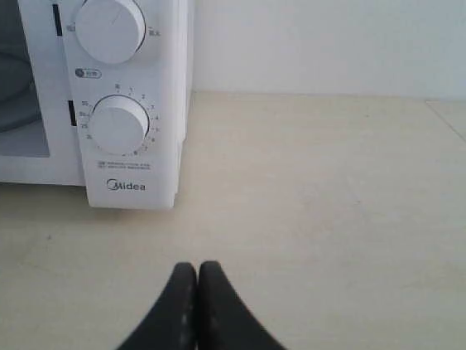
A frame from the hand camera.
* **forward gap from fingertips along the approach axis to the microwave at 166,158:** 0.230 metres
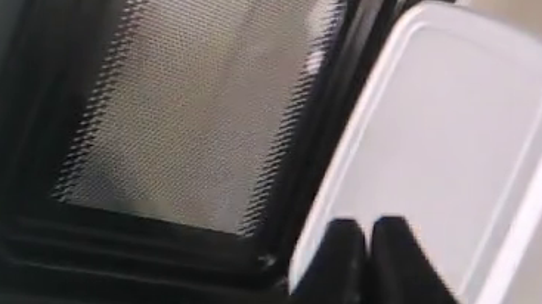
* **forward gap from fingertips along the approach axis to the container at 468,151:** 0.191 metres
